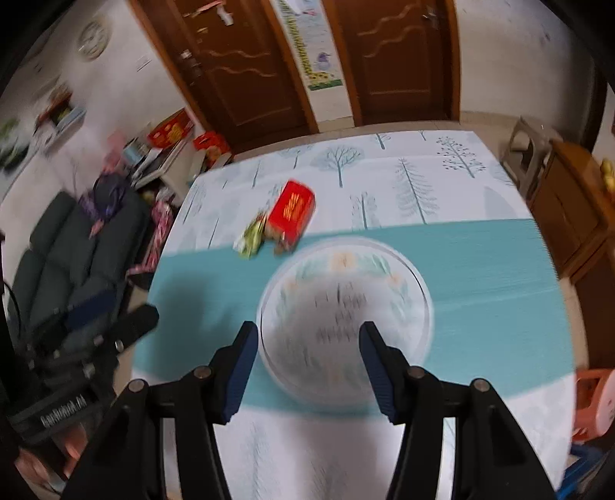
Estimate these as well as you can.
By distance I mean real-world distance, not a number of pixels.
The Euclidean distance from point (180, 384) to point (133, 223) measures 176.4 centimetres.
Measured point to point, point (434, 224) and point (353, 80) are 165.7 centimetres apart.
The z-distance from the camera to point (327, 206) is 34.1 centimetres.
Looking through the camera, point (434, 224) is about 27.5 centimetres away.
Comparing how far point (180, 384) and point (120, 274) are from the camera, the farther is point (120, 274).
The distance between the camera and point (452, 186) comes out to 29.6 centimetres.
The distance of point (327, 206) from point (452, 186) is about 19.9 centimetres.
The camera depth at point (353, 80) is 130.1 centimetres.
